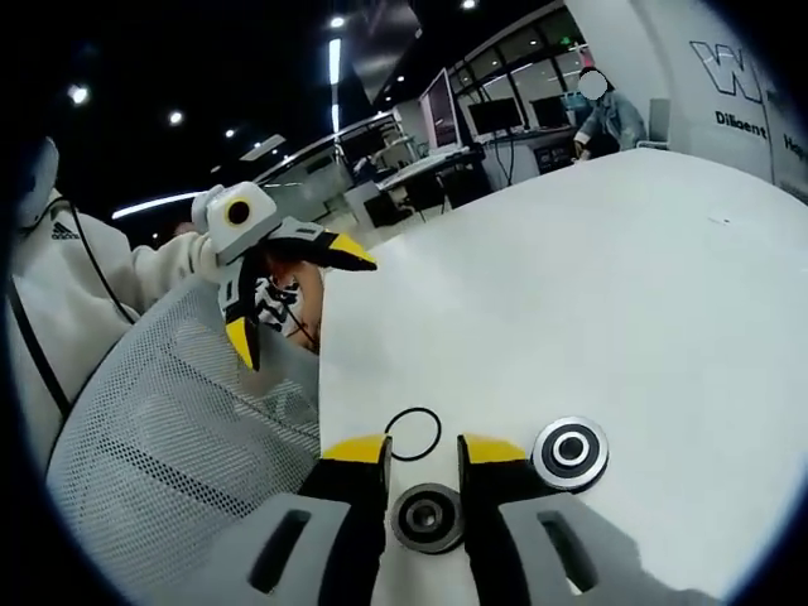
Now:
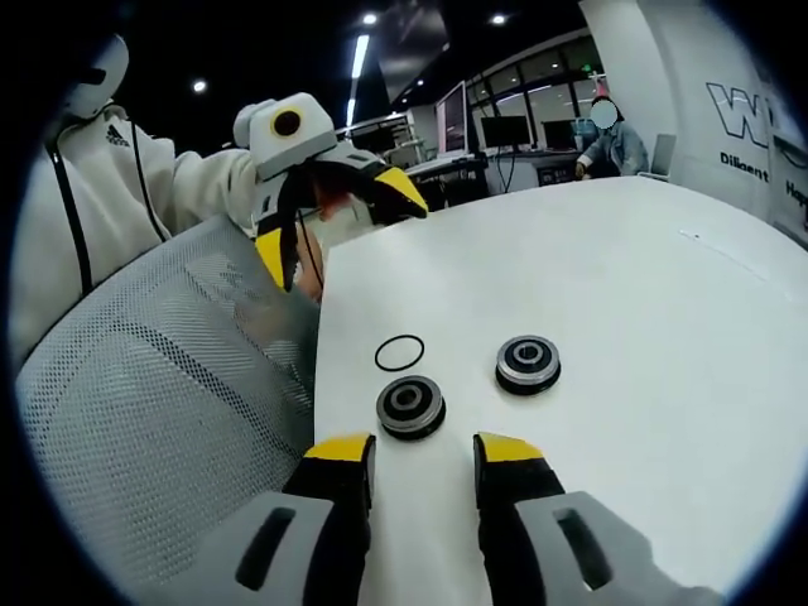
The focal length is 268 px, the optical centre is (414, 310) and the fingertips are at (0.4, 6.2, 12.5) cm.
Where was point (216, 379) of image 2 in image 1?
[214, 491]
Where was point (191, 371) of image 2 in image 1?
[185, 490]
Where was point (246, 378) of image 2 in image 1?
[246, 478]
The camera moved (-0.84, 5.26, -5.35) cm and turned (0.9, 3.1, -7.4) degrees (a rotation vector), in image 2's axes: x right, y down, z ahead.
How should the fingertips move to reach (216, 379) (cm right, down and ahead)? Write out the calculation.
Match in image 1: (214, 491)
Lens distortion: too large to triangulate
Estimated depth ≈ 15.3 cm
Right of the camera ≈ -14.6 cm
Down from the camera ≈ 5.1 cm
From the fingertips = (right, down, depth) - fingertips = (-14.6, 5.1, 15.3) - (0.4, 6.2, 12.5) = (-15.0, -1.1, 2.8) cm
If I closed now, would that point be between the fingertips? no
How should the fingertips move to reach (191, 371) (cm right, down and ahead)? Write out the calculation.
Match in image 1: (185, 490)
Lens distortion: too large to triangulate
Estimated depth ≈ 13.4 cm
Right of the camera ≈ -15.5 cm
Down from the camera ≈ 4.3 cm
From the fingertips = (right, down, depth) - fingertips = (-15.5, 4.3, 13.4) - (0.4, 6.2, 12.5) = (-15.9, -1.9, 0.9) cm
If I closed now, would that point be between the fingertips? no
